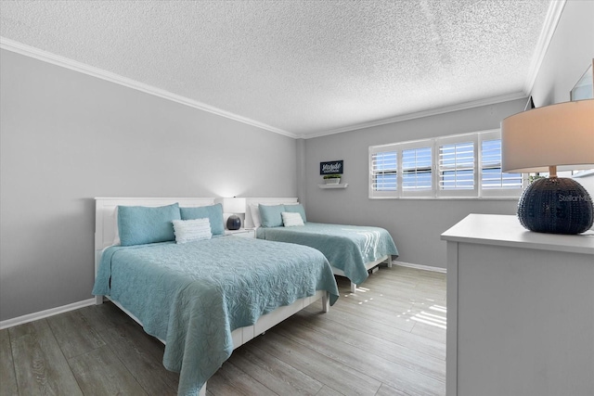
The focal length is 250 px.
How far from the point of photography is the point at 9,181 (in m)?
2.24

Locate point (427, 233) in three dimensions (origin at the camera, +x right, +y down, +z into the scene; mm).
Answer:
(2080, 562, 3955)

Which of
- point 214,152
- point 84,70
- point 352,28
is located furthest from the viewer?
point 214,152

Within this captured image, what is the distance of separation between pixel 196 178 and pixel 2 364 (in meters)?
2.50

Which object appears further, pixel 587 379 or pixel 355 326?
pixel 355 326

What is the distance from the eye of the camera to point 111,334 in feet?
6.79

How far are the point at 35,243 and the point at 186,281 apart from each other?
6.48ft

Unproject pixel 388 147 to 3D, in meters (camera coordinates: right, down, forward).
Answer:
(1.62, -0.89, 4.41)

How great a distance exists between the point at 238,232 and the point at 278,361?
85.9 inches

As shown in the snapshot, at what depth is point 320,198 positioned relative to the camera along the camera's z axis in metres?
5.28

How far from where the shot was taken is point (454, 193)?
3.75m

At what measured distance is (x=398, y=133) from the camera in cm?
426

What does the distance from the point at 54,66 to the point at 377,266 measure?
15.5ft

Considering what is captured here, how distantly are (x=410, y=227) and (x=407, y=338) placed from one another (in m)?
2.39

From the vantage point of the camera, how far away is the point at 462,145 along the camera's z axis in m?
3.71

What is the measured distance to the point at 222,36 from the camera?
2.16 metres

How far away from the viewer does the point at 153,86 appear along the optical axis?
10.2ft

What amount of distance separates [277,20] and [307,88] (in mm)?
1223

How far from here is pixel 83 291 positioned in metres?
2.63

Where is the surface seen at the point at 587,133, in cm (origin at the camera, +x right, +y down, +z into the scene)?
(98, -22, 84)

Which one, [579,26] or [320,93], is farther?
[320,93]

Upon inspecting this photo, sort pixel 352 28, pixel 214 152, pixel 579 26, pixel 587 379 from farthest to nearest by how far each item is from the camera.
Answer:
1. pixel 214 152
2. pixel 352 28
3. pixel 579 26
4. pixel 587 379

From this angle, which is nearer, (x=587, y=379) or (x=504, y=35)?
(x=587, y=379)
